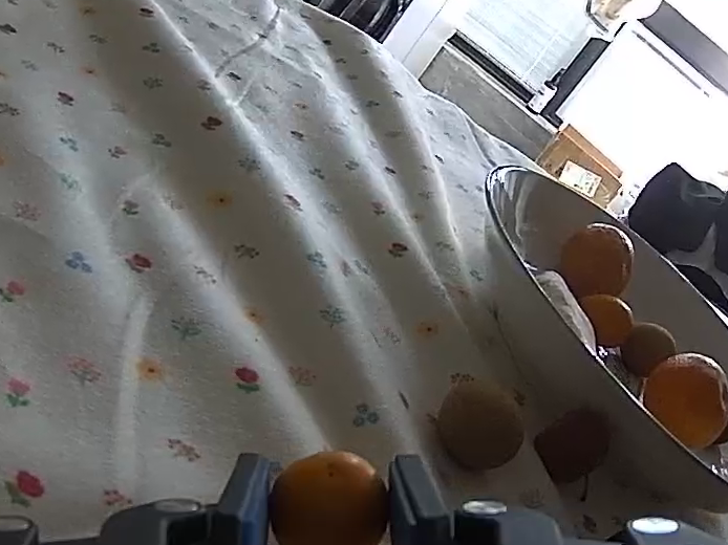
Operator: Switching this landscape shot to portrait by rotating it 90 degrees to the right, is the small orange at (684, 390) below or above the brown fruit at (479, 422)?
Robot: below
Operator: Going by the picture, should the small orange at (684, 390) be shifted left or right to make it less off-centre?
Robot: left
